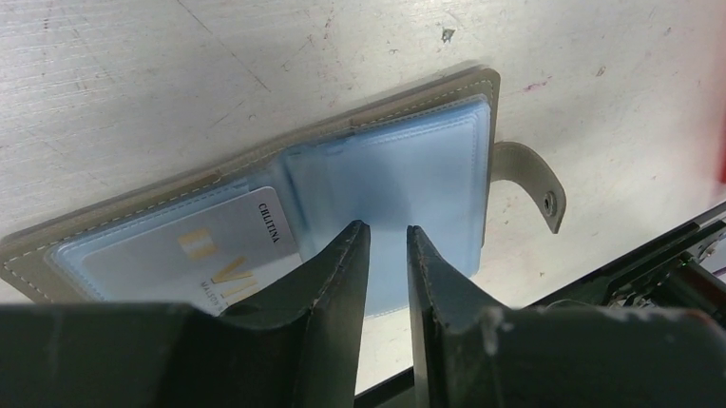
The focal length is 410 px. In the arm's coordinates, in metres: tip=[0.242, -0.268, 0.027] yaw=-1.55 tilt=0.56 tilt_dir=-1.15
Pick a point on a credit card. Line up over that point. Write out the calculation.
Credit card: pixel (202, 261)
Where the gripper would land: (380, 223)
Error right in the image: about -0.060 m
Error up in the image: about 0.007 m, after correcting for the viewing angle (in raw pixels, the point is below the landing spot)
Image right, in the arm's axes = (cos(yaw), sin(yaw)) = (cos(-1.55), sin(-1.55)) = (0.021, -1.000)
Image up, in the arm's axes = (-sin(yaw), cos(yaw)) = (1.000, 0.021)
Move = error right * image right + error up * image up = -0.060 * (0.021, -1.000) + 0.007 * (1.000, 0.021) = (0.006, 0.060) m
Goal = tip + move = (0.242, -0.268) + (0.006, 0.060) = (0.248, -0.208) m
Length of the move = sqrt(0.006^2 + 0.060^2) = 0.060 m
Already lined up (within 0.02 m)? 0.060 >= 0.02, so no
